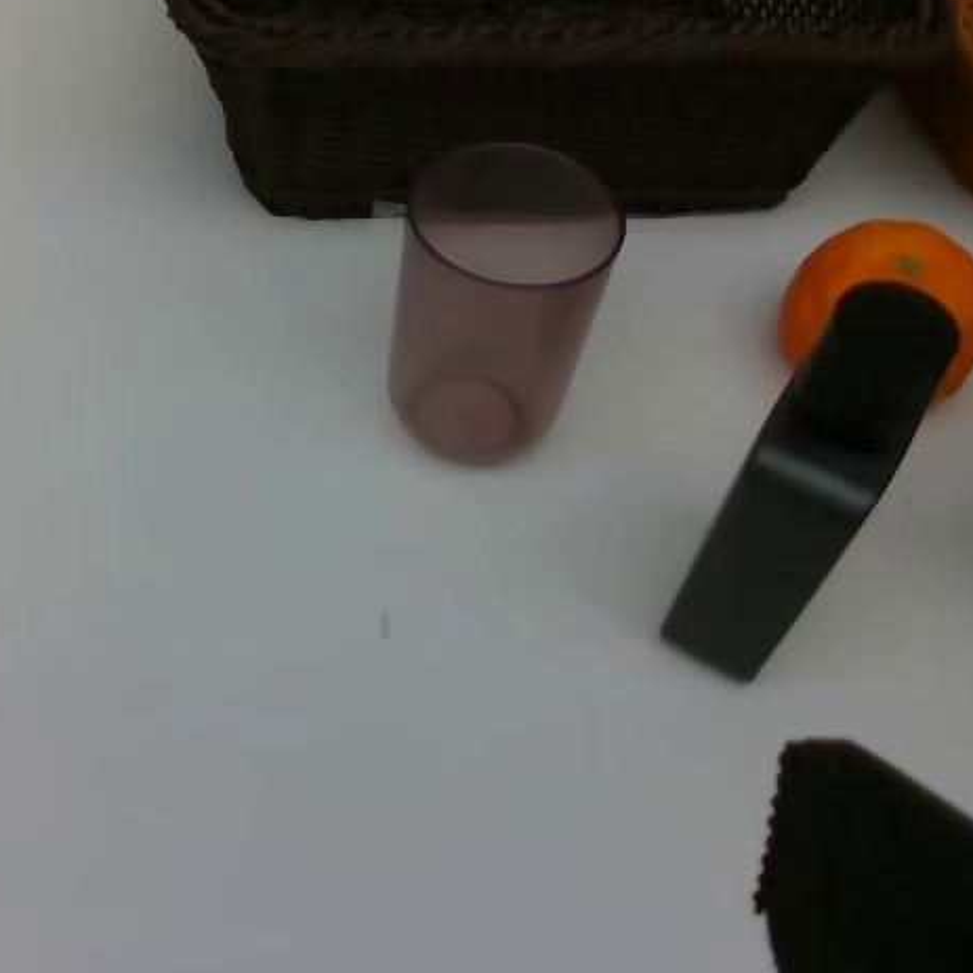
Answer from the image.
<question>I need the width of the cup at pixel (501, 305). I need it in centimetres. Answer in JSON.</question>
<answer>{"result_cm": 6.2}</answer>
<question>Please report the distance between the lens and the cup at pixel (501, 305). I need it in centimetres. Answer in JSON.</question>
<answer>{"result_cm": 38.6}</answer>
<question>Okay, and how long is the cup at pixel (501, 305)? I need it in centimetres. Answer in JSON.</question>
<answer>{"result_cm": 11.2}</answer>
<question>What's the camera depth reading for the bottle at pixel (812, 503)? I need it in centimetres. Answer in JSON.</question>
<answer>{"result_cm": 33.9}</answer>
